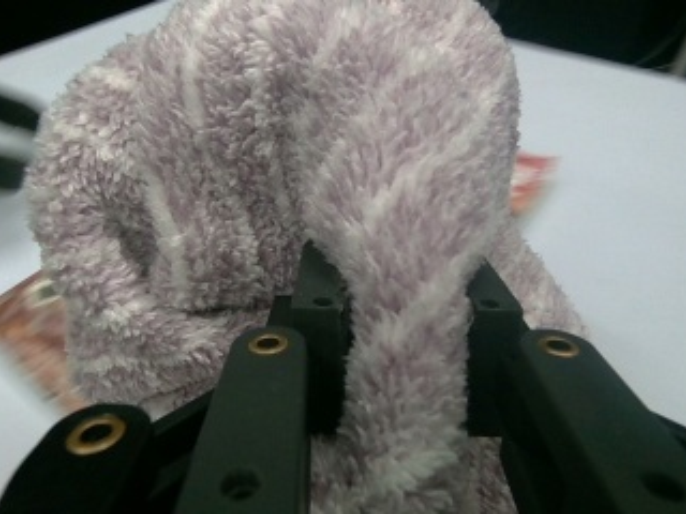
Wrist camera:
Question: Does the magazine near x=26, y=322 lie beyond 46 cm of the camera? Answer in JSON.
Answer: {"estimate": false}

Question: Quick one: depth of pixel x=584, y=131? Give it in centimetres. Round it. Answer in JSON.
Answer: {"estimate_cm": 32}

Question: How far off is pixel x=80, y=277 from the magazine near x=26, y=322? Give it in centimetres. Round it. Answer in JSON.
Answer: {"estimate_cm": 15}

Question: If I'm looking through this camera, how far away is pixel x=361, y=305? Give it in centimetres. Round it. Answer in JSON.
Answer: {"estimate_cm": 8}

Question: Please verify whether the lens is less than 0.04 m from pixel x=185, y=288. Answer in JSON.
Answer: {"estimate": false}

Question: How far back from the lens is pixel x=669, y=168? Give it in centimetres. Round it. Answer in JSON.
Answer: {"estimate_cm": 29}

